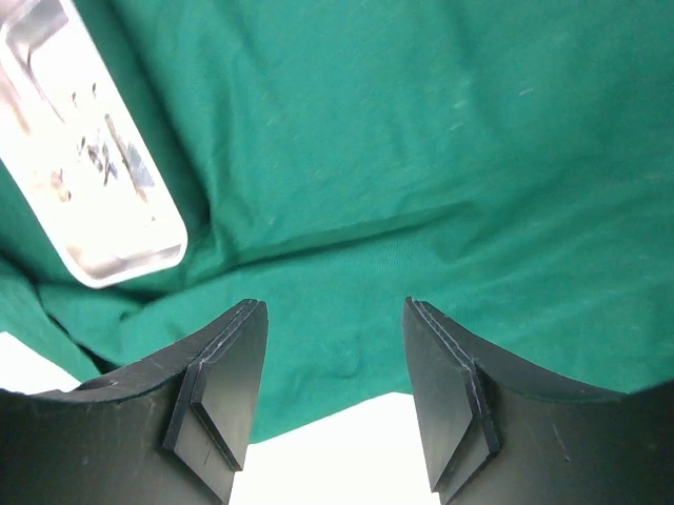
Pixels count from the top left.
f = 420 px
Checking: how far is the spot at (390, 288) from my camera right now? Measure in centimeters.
31.5 centimeters
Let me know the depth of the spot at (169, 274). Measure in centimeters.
38.7 centimeters
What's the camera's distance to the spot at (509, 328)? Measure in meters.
0.295 meters
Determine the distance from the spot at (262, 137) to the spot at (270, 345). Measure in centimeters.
19.1 centimeters
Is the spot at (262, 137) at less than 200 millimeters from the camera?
nope
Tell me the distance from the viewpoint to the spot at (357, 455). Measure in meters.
0.415 meters
